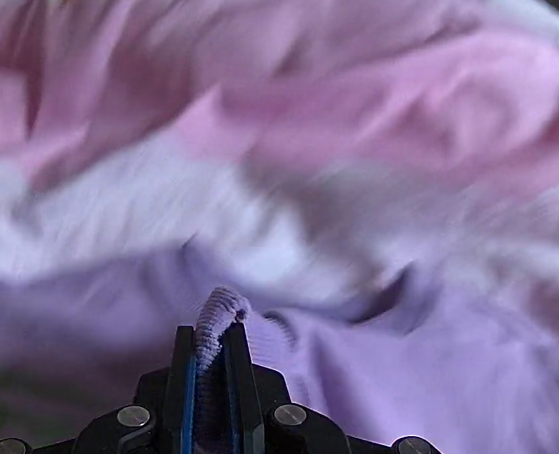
* **depth at the spot at (x=158, y=413) (inches):** 3
* **the spot at (x=542, y=153) camera distance (inches):** 10
* **the spot at (x=58, y=11) depth (inches):** 12
* **farther of the spot at (x=142, y=125) and the spot at (x=260, y=90):** spot at (x=142, y=125)
* **viewer distance to the spot at (x=317, y=427) (inches):** 3
